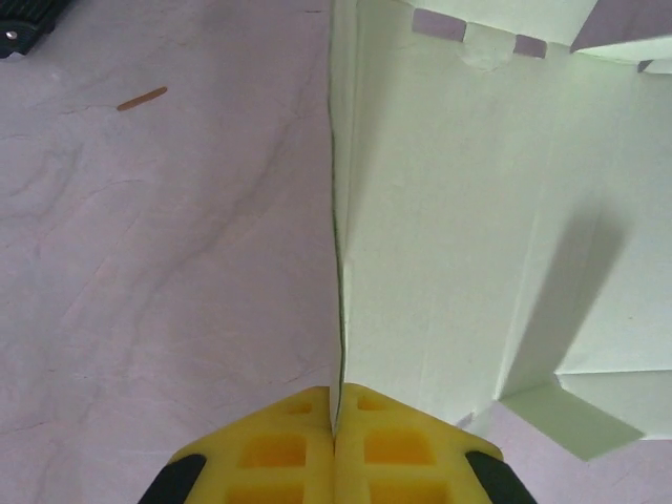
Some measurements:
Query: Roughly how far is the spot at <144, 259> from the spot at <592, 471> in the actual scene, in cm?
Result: 31.0
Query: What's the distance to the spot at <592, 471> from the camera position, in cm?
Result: 23.4
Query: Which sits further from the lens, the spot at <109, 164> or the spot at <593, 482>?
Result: spot at <109, 164>
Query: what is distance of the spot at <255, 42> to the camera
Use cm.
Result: 27.1
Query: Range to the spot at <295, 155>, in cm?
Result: 26.6
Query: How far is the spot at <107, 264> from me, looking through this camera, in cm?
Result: 29.2
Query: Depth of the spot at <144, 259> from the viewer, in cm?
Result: 28.7
